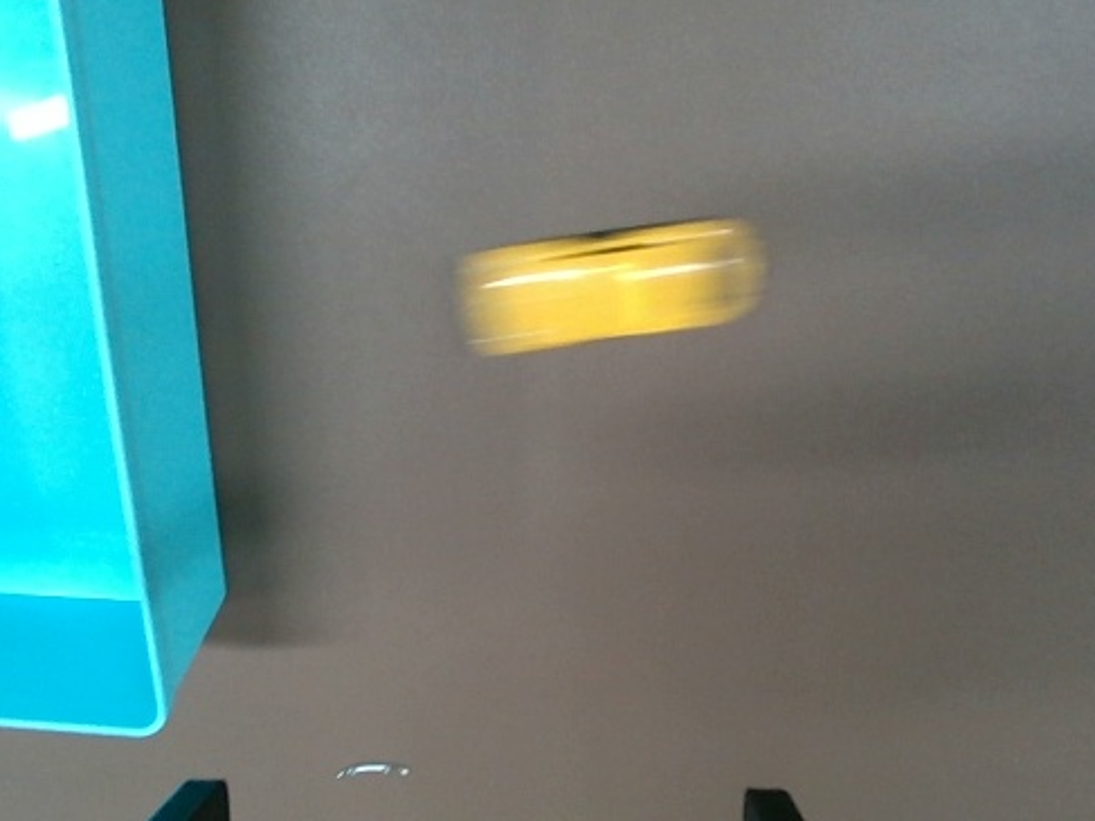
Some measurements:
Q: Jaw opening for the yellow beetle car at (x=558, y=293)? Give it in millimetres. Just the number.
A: 48
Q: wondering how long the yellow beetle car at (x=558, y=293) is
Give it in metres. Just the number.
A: 0.138
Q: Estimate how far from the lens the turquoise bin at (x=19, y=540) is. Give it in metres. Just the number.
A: 0.467
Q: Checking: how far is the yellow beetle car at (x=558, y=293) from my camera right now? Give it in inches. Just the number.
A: 15.8
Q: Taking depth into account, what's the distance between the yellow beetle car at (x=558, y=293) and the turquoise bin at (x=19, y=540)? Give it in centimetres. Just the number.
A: 31.9
